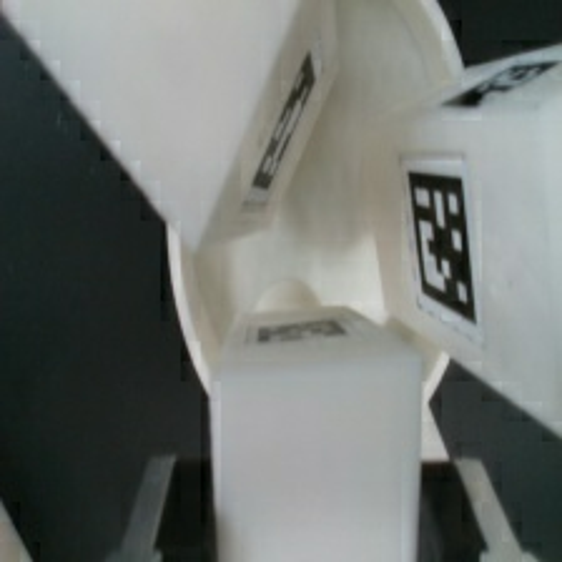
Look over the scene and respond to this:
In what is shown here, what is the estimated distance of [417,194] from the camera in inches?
3.97

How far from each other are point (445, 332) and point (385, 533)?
4.1 centimetres

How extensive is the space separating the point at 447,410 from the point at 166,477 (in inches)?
5.36

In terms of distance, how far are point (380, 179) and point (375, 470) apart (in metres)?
0.065

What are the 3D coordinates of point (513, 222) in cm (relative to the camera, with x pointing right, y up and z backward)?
(4.1, 0.6, -7.2)

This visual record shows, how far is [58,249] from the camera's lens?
15.4 centimetres

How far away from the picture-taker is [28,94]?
14.8 centimetres

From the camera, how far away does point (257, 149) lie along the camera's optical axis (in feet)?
0.254

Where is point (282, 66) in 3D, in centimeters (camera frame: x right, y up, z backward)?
(0.0, 2.1, -7.1)

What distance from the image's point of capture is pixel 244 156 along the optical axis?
2.83 inches

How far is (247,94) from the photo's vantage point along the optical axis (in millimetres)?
66

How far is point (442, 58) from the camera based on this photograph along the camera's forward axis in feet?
0.421

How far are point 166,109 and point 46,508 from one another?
0.144m

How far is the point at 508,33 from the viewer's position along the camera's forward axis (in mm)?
162

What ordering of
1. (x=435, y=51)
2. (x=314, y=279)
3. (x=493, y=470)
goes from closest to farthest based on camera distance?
(x=435, y=51), (x=314, y=279), (x=493, y=470)

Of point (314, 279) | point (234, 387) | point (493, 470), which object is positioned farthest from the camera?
point (493, 470)

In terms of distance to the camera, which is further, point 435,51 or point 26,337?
point 26,337

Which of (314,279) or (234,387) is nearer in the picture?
(234,387)

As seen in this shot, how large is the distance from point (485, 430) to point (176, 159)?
0.162m

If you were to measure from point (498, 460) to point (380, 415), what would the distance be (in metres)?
0.139

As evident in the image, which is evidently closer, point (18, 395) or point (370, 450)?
point (370, 450)

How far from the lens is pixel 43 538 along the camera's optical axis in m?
0.164

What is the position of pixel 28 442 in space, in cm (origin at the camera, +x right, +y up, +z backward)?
(-10.3, -3.8, -16.0)
